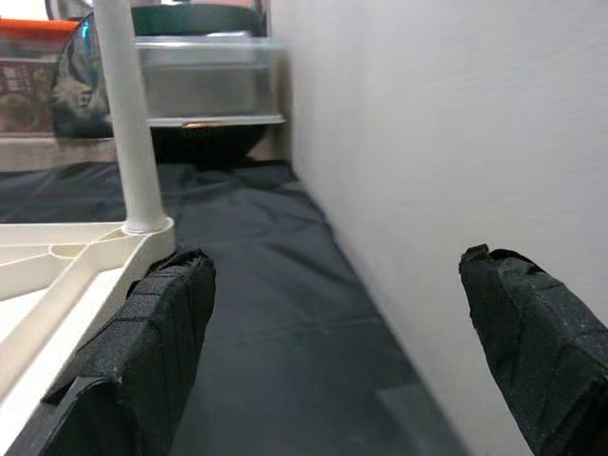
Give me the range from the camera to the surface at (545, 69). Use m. 0.213 m.
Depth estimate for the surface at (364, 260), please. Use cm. 47.3 cm.
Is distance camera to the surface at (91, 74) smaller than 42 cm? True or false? False.
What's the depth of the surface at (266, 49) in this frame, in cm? 76.1 cm.
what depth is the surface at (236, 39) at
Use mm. 764 mm.
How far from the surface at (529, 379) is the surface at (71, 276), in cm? 34.4 cm.
